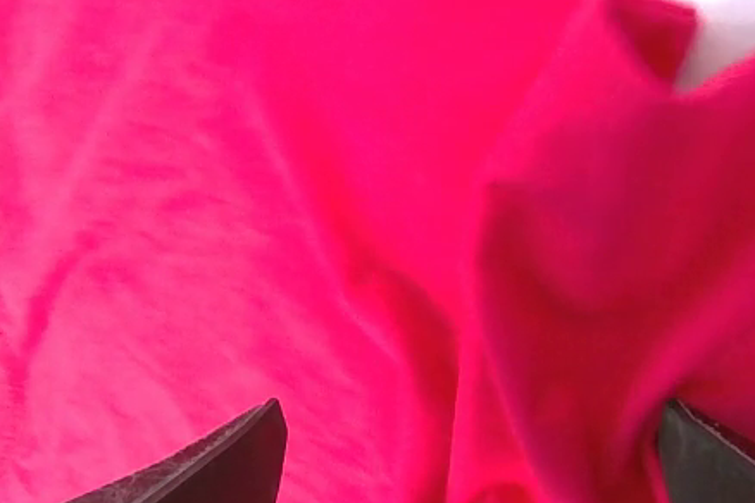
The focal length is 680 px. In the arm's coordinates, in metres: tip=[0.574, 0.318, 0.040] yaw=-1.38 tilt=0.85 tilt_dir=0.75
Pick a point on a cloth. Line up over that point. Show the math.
Cloth: pixel (376, 171)
Spot straight below the gripper: (499, 406)
Offset right in the image ≈ -0.041 m
Offset up in the image ≈ 0.056 m
Image right, in the arm's axes = (cos(yaw), sin(yaw)) = (cos(-1.38), sin(-1.38)) = (0.190, -0.982)
Image up, in the arm's axes = (-sin(yaw), cos(yaw)) = (0.982, 0.190)
Move = offset right · image right + offset up · image up = -0.041 · (0.190, -0.982) + 0.056 · (0.982, 0.190) = (0.047, 0.051) m
Target = tip + move = (0.574, 0.318) + (0.047, 0.051) = (0.621, 0.369) m
Distance to move = √(0.047² + 0.051²) = 0.069 m
Already lined up (within 0.02 m)? 0.069 ≥ 0.02, so no
